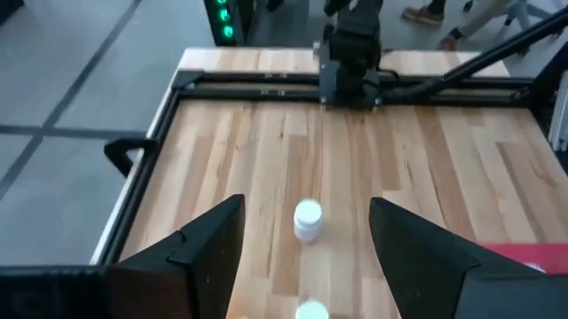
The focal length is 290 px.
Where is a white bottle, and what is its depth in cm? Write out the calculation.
Position in the image: (309, 220)
Opposite edges: (294, 220), (322, 220)
Size in the image = 322 − 294 = 28 px
Physical size ≈ 3.9 cm
Distance = focal length × physical size / size in the image = 290 × 3.9 / 28 = 40.4 cm
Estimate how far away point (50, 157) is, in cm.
162.1
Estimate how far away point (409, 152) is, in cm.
52.9
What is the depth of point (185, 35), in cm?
227.3
